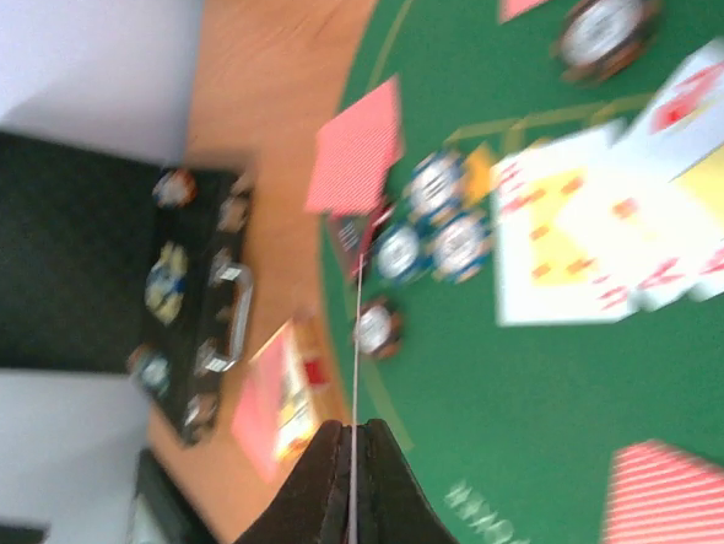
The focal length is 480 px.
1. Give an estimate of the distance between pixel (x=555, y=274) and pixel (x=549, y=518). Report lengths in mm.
Best guess: 116 millimeters.
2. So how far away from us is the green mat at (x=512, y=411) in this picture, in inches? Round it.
The depth is 10 inches.
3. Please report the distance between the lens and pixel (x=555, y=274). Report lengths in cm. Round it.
23 centimeters, roughly.
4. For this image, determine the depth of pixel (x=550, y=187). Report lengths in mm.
Pixel (x=550, y=187) sits about 240 millimeters away.
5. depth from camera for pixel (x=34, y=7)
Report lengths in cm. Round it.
It's about 58 centimeters away.
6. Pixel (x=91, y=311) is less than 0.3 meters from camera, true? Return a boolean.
False
